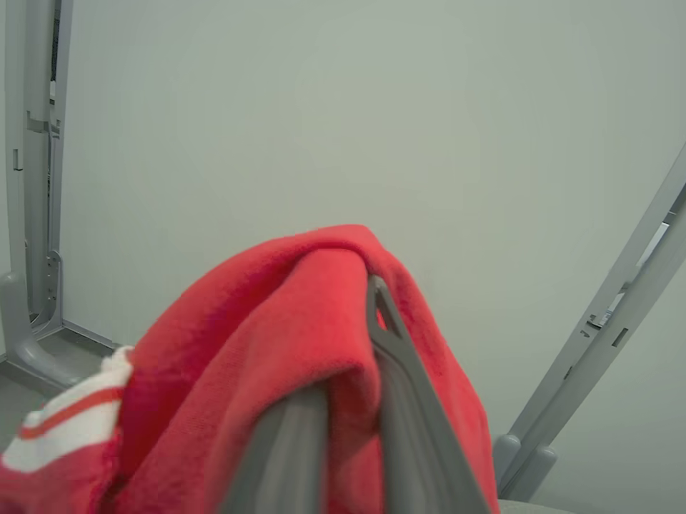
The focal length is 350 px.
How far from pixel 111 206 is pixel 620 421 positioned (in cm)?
99.1

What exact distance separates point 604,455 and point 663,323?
0.265m

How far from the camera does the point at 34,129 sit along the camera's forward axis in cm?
58.3

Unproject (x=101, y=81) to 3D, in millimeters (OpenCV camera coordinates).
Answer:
(-413, -301, 583)

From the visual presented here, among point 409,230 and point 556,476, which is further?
point 556,476

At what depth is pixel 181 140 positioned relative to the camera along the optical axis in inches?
23.22

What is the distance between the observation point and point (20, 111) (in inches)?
20.38

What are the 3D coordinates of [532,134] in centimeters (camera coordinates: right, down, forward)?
(26.1, -16.9, 48.1)

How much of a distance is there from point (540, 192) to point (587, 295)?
0.185 m

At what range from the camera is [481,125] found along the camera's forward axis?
49.0cm

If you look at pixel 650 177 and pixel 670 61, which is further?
pixel 650 177

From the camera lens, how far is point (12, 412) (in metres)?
0.626

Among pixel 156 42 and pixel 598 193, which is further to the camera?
pixel 156 42

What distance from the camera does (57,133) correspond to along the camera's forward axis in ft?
2.052

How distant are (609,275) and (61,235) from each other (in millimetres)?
1000

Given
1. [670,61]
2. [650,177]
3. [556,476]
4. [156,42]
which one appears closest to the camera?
[670,61]

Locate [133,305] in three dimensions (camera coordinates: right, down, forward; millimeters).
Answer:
(-432, 100, 716)

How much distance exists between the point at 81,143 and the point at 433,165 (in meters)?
0.628

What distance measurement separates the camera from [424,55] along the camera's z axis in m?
0.474

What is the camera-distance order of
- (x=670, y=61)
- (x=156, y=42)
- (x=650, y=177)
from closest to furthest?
(x=670, y=61)
(x=650, y=177)
(x=156, y=42)

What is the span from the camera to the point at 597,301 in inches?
21.45

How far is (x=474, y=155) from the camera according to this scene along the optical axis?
507 millimetres

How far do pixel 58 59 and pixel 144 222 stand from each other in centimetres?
30.8
